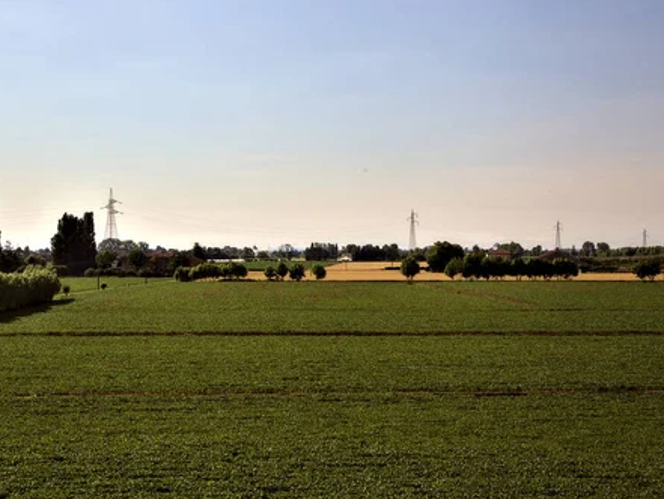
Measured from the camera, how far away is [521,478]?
81.3 feet

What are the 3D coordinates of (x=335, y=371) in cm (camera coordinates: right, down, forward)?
(18, 804, 4675)

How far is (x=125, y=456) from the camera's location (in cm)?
2668

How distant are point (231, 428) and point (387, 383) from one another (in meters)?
13.8

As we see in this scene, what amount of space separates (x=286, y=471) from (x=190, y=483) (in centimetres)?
345

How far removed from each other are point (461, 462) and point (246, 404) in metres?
13.6

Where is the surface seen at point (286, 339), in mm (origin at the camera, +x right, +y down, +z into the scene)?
(-4176, 8315, 64951)

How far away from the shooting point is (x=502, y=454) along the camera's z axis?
2755cm

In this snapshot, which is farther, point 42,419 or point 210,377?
point 210,377

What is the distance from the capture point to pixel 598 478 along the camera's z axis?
2496cm

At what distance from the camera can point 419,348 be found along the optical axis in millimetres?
58862

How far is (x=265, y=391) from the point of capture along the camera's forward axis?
4037 cm

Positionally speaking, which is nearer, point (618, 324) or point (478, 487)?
point (478, 487)

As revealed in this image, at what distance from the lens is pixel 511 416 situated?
34160 millimetres

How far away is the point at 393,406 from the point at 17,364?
2920 cm

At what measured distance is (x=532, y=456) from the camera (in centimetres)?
2738

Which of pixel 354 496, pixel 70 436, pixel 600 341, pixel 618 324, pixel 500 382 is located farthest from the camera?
pixel 618 324

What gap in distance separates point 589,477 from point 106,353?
40.9m

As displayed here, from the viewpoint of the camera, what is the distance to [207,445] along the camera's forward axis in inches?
1119

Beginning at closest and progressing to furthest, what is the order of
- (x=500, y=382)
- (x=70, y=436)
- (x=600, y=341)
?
(x=70, y=436) → (x=500, y=382) → (x=600, y=341)

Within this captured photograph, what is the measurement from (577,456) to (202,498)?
14.3 meters

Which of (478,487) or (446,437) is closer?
(478,487)

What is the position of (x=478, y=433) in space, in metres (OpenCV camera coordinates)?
(6.29, 7.94, 30.97)
